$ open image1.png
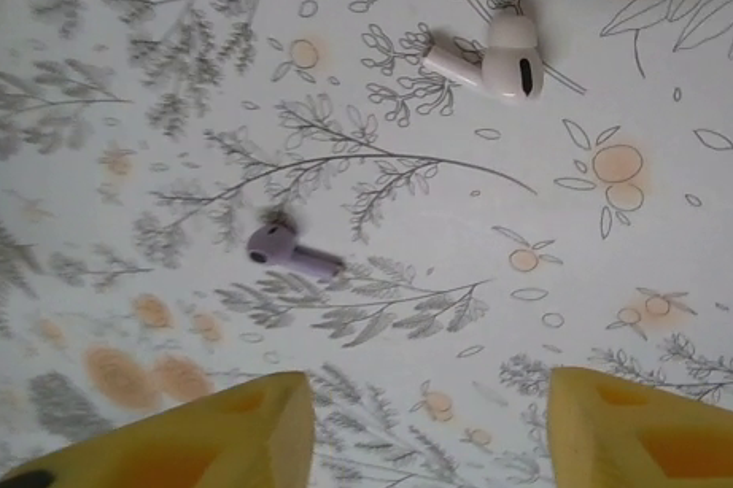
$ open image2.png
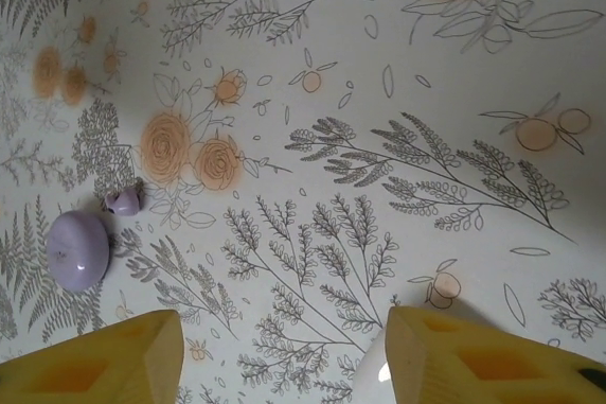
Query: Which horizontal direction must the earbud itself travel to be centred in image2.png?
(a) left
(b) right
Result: b
